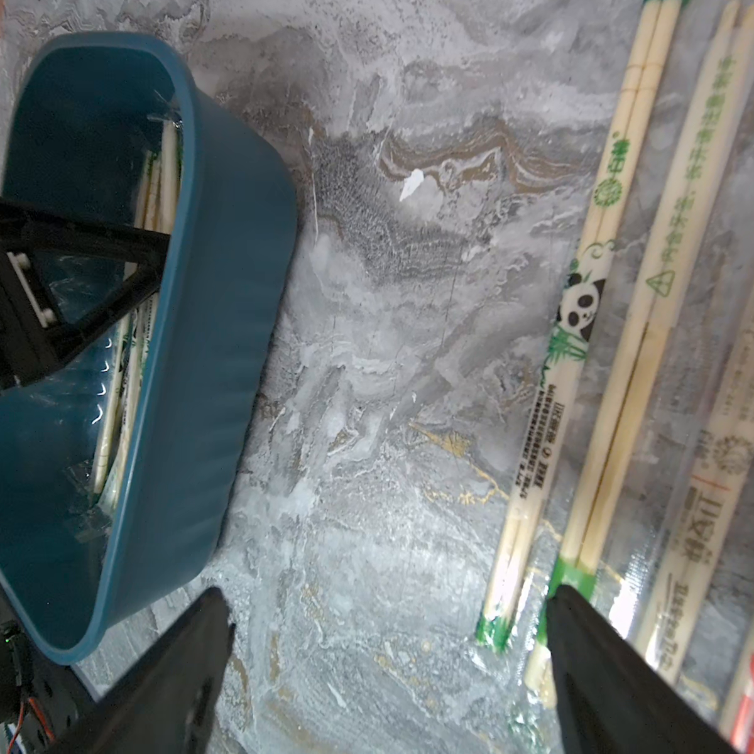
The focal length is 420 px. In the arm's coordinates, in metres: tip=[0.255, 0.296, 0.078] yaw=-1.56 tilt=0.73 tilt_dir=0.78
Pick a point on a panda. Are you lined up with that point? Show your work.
Panda: at (581, 296)
Going straight down, the gripper lands at: (491, 530)
Offset right in the picture ≈ 0.032 m
Offset up in the picture ≈ 0.074 m
Picture right, in the arm's axes = (cos(yaw), sin(yaw)) = (cos(-1.56), sin(-1.56)) = (0.011, -1.000)
Picture up, in the arm's axes = (-sin(yaw), cos(yaw)) = (1.000, 0.011)
Move = offset right × picture right + offset up × picture up = 0.032 × (0.011, -1.000) + 0.074 × (1.000, 0.011) = (0.074, -0.031) m
New position = tip + move = (0.255, 0.296) + (0.074, -0.031) = (0.329, 0.265) m
Distance to move = √(0.074² + (-0.031)²) = 0.080 m
Lined up (within 0.02 m)? 0.080 ≥ 0.02, so no
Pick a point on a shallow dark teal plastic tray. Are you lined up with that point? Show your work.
Shallow dark teal plastic tray: at (103, 80)
Going straight down, the gripper lands at: (491, 530)
Offset right in the picture ≈ -0.172 m
Offset up in the picture ≈ 0.185 m
Picture right, in the arm's axes = (cos(yaw), sin(yaw)) = (cos(-1.56), sin(-1.56)) = (0.011, -1.000)
Picture up, in the arm's axes = (-sin(yaw), cos(yaw)) = (1.000, 0.011)
Move = offset right × picture right + offset up × picture up = -0.172 × (0.011, -1.000) + 0.185 × (1.000, 0.011) = (0.183, 0.174) m
New position = tip + move = (0.255, 0.296) + (0.183, 0.174) = (0.438, 0.470) m
Distance to move = √(0.183² + 0.174²) = 0.253 m
Lined up (within 0.02 m)? 0.253 ≥ 0.02, so no
